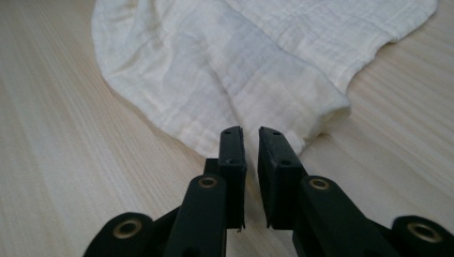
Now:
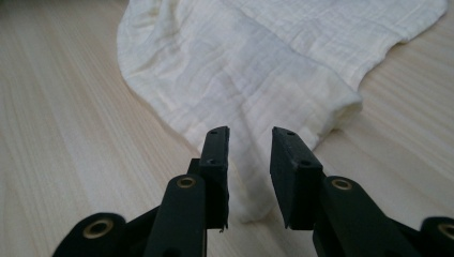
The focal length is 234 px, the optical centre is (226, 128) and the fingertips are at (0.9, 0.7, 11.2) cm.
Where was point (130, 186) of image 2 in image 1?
[102, 195]
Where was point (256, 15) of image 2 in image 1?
[242, 8]
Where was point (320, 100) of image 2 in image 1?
[307, 102]
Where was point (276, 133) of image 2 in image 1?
[262, 133]
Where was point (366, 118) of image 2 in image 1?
[354, 121]
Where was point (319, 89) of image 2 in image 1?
[307, 91]
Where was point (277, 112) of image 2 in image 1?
[263, 114]
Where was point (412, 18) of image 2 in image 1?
[402, 17]
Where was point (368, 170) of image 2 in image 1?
[355, 177]
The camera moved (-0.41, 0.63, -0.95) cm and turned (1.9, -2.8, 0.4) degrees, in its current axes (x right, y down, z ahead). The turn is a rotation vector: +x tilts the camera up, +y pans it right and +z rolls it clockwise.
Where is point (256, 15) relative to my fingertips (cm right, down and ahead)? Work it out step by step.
Match in image 1: (242, 8)
Lens distortion: small
Corrected for the turn = (242, 8) rotated by (-1.9, 2.8, -0.4) degrees = (252, 17)
Shift in x = 252 - 256 = -4 px, too small to triangulate
Estimated depth ~ 20.3 cm
Right of the camera = (x - centre x) * depth / focal length = (256 - 226) * 20.3 / 234 = 2.6 cm
Down from the camera = (y - centre y) * depth / focal length = (15 - 128) * 20.3 / 234 = -9.8 cm
Offset = (right, down, depth) - fingertips = (2.6, -9.8, 20.3) - (0.9, 0.7, 11.2) = (1.7, -10.5, 9.1) cm
Is that point where the fingertips would close? no
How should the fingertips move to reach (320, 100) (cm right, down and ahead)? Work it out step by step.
Match in image 1: (307, 102)
Lens distortion: small
Corrected for the turn = (307, 102) rotated by (-1.9, 2.8, -0.4) degrees = (320, 109)
Shift in y = 109 - 100 = 9 px, too small to triangulate
Estimated depth ~ 14.6 cm
Right of the camera = (x - centre x) * depth / focal length = (320 - 226) * 14.6 / 234 = 5.9 cm
Down from the camera = (y - centre y) * depth / focal length = (100 - 128) * 14.6 / 234 = -1.7 cm
Offset = (right, down, depth) - fingertips = (5.9, -1.7, 14.6) - (0.9, 0.7, 11.2) = (5.0, -2.4, 3.4) cm
Is that point where the fingertips would close? no
